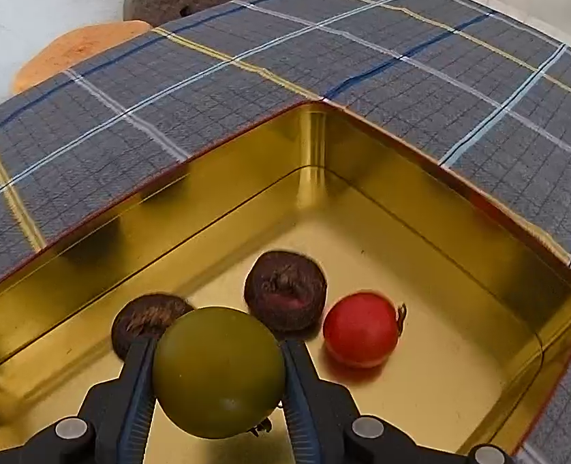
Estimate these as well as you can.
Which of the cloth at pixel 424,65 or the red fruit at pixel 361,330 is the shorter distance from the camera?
the red fruit

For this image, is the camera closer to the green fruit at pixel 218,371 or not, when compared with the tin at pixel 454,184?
yep

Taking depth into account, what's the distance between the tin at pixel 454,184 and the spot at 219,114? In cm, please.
about 18.3 cm

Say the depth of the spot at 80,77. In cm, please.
about 35.6 cm

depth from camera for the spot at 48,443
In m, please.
about 0.062 m

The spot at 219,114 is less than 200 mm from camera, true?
nope

